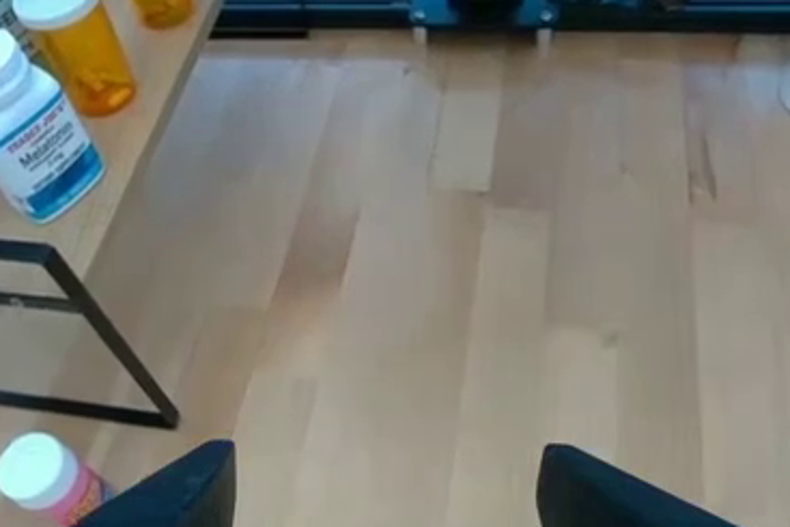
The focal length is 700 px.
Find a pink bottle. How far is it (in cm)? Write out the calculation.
Position in the image: (50, 482)
Edges: (26, 508), (72, 454)
Size in pixels = √((72 - 26)² + (508 - 454)²) = 71 px
Real size ≈ 3.6 cm
Distance = focal length × real size / size in pixels = 700 × 3.6 / 71 = 35.5 cm
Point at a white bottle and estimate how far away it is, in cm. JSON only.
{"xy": [11, 117], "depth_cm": 31.0}
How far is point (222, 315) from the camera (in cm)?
49.4
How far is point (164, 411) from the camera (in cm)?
43.7
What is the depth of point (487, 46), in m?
0.598
